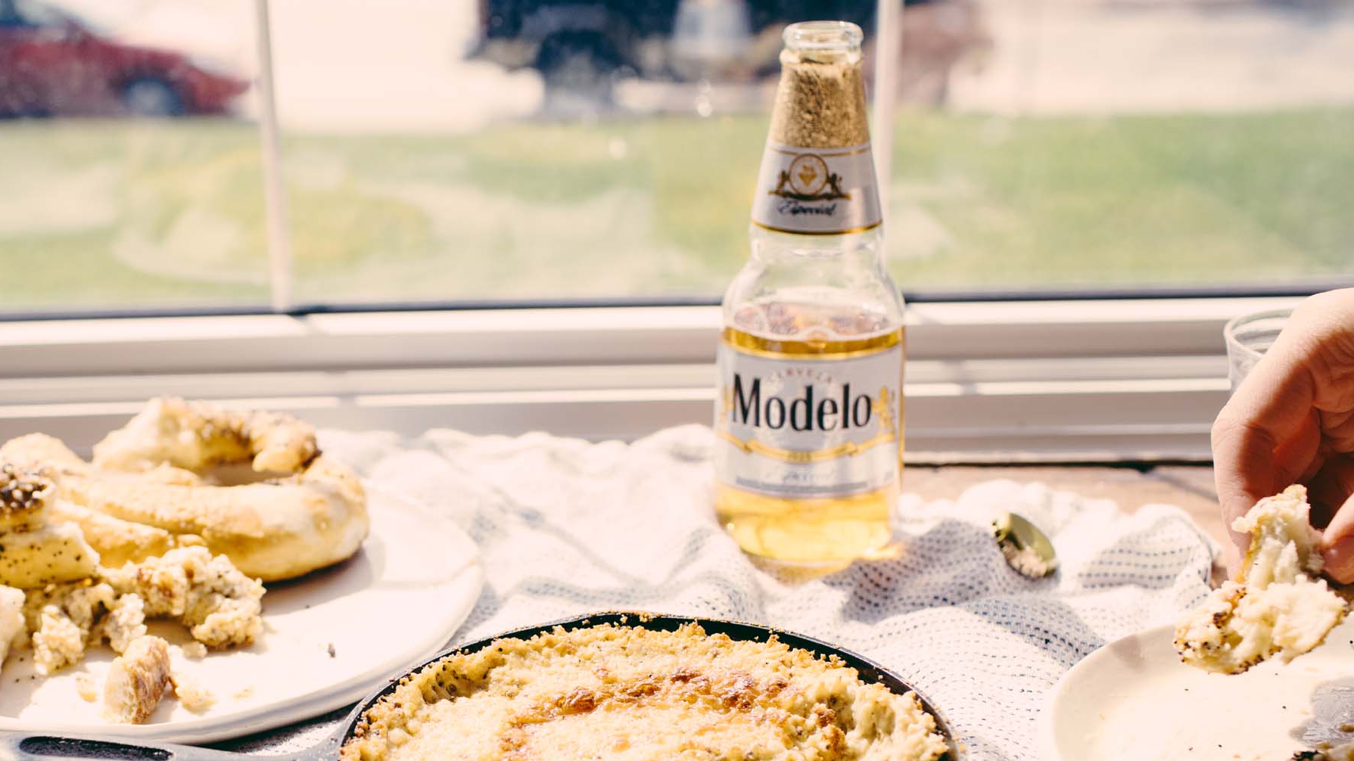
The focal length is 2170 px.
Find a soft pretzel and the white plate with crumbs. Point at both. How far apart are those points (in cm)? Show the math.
Soft pretzel: pixel (245, 513), depth ≈ 88.2 cm
White plate with crumbs: pixel (256, 677), depth ≈ 82.1 cm
Offset in the image plane ≈ 6.6 cm
Depth offset = 88.2 - 82.1 = 6.1 cm
Distance = √(offset in the image plane² + depth offset²) = √(6.6² + 6.1²) = 9.0 cm
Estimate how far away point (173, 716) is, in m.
0.791
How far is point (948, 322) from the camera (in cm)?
119.3
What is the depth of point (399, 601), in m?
0.880
